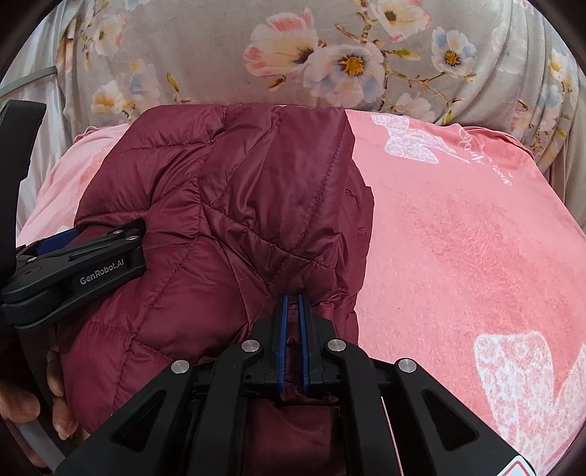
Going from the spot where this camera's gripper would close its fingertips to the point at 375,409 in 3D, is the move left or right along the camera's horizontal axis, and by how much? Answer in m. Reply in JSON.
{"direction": "right", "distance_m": 0.020}

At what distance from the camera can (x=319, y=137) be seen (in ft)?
0.375

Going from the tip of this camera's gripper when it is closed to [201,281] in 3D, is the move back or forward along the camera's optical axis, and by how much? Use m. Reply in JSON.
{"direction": "back", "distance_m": 0.022}

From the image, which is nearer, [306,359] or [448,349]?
[306,359]

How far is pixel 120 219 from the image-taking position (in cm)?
14.0

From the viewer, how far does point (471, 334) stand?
11.6 cm

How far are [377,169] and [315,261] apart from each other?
25.1 cm

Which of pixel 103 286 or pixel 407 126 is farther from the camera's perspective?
pixel 407 126

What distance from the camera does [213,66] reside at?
1.327 feet

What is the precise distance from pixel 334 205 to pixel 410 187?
21.3cm

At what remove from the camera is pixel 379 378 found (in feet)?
0.207

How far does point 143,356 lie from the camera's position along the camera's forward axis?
0.251ft

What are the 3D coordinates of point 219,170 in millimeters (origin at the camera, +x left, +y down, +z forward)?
(45, -45, 125)

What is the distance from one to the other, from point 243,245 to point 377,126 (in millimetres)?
490

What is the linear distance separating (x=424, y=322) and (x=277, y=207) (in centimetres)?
12.2

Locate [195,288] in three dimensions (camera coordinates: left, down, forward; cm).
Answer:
(5.0, 2.2, 10.4)

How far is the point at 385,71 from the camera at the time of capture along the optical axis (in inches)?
16.69

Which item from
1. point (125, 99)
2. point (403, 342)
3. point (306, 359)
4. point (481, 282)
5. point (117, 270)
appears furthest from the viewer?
point (125, 99)

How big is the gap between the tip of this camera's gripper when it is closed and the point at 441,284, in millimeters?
118

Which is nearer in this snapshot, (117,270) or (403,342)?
(117,270)

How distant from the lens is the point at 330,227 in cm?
10.8

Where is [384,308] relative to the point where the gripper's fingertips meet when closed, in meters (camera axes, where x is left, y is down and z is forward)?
(-0.060, 0.006, 0.013)

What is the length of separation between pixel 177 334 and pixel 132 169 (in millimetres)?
141

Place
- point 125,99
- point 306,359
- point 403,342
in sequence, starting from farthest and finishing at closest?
1. point 125,99
2. point 403,342
3. point 306,359

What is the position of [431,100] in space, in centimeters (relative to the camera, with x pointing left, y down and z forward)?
(-38.6, -40.8, 45.3)

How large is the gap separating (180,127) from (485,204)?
1.265ft

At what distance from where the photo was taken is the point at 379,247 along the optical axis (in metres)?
0.186
